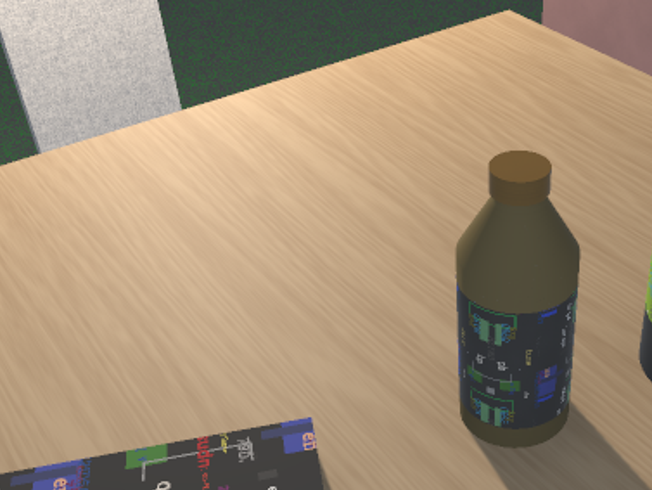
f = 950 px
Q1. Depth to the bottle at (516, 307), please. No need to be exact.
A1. Somewhere near 0.45 meters.

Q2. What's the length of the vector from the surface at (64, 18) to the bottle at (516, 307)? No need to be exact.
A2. The distance is about 1.65 meters.

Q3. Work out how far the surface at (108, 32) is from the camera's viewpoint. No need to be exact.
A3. Approximately 1.98 meters.

